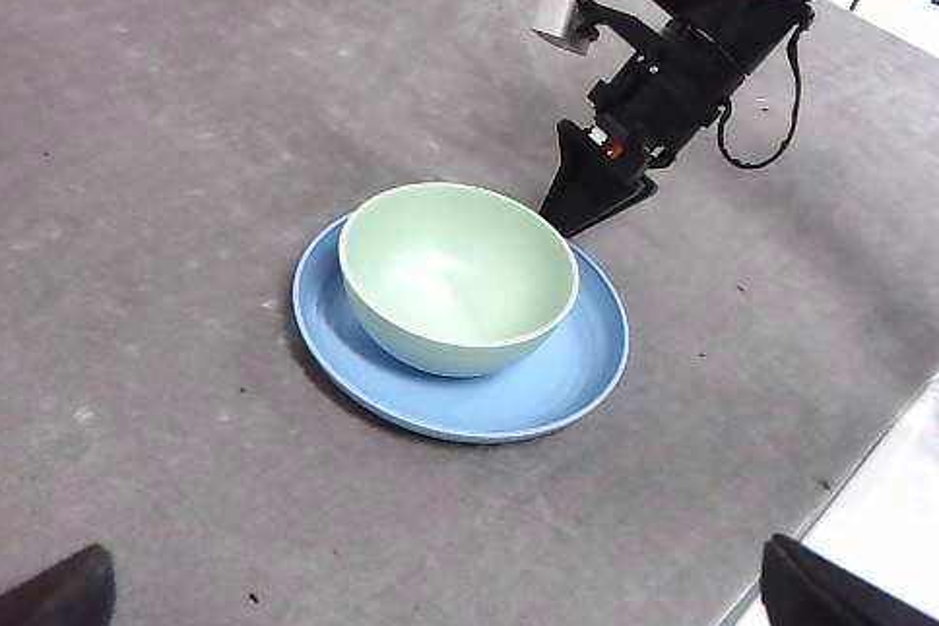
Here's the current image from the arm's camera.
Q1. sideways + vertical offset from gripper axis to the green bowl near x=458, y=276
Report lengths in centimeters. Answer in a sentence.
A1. In gripper coordinates, pointing the fingers straight at the green bowl near x=458, y=276 calls for a shift of 1.0 centimetres to the right and 7.8 centimetres down.

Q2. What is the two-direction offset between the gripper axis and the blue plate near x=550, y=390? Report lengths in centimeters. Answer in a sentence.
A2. Aligning the claw with the blue plate near x=550, y=390 in gripper coordinates takes 6.1 centimetres to the right and 12.6 centimetres down.

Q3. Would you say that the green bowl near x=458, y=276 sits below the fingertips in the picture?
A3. No.

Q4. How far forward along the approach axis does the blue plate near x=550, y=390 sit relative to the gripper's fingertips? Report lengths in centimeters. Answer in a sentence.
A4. To be level with the blue plate near x=550, y=390, the gripper must still advance 36.1 centimetres.

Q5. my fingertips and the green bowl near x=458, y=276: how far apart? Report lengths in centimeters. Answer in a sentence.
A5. The separation between the fingertips and the green bowl near x=458, y=276 measures 44.2 centimetres.

